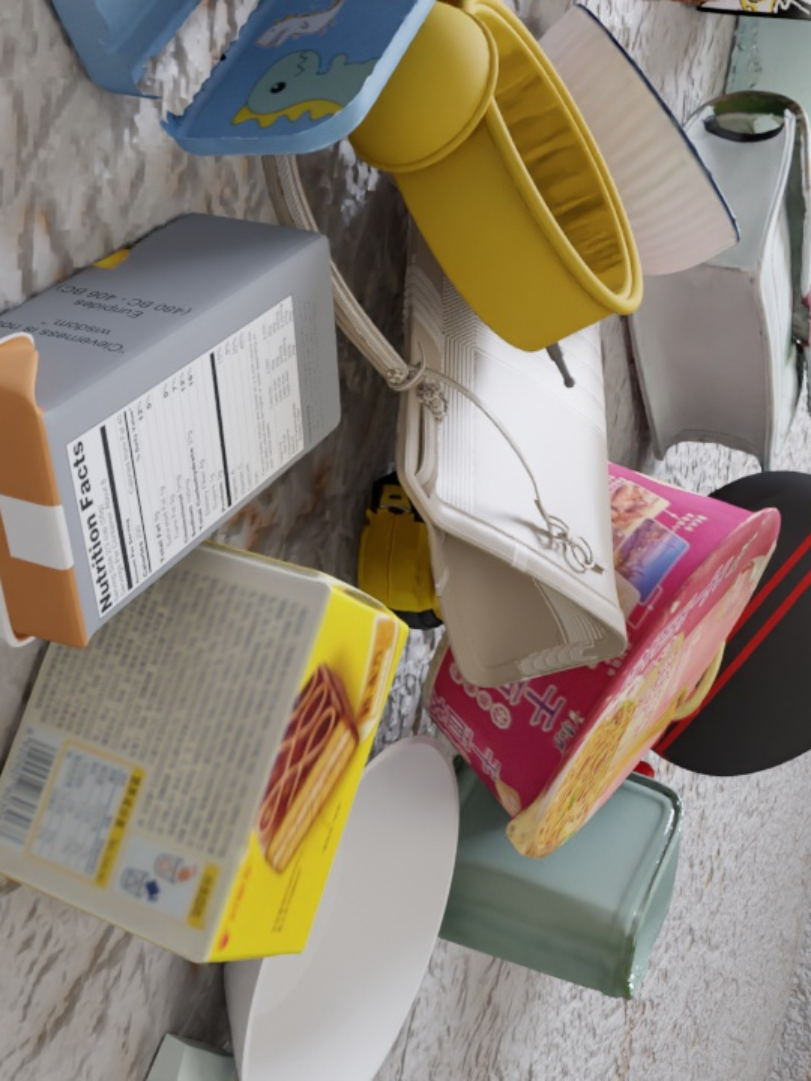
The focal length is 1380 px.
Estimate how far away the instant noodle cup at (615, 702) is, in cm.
59.3
